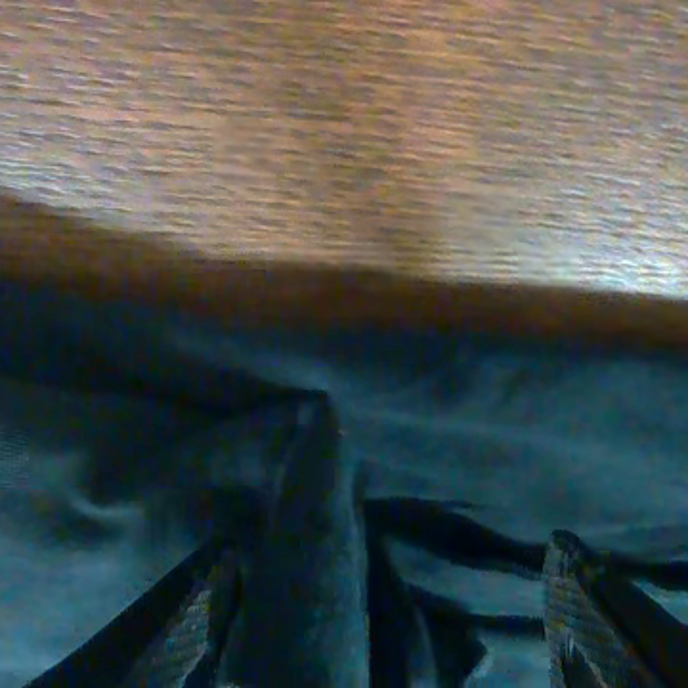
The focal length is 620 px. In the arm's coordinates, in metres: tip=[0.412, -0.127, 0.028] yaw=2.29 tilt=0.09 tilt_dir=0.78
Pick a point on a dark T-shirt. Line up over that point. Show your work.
Dark T-shirt: at (358, 476)
Spot straight below the gripper: (393, 446)
Gap right in the image ~ -0.007 m
Gap up in the image ~ -0.008 m
Image right, in the arm's axes = (cos(yaw), sin(yaw)) = (cos(2.29), sin(2.29)) = (-0.659, 0.752)
Image up, in the arm's axes = (-sin(yaw), cos(yaw)) = (-0.752, -0.659)
Move = gap right * image right + gap up * image up = -0.007 * (-0.659, 0.752) + (-0.008) * (-0.752, -0.659) = (0.011, 0.000) m
New position = tip + move = (0.412, -0.127) + (0.011, 0.000) = (0.423, -0.127) m
Length of the move = sqrt(0.011**2 + 0.000**2) = 0.011 m
Lined up before the move (within 0.02 m)? 0.011 < 0.02, so yes
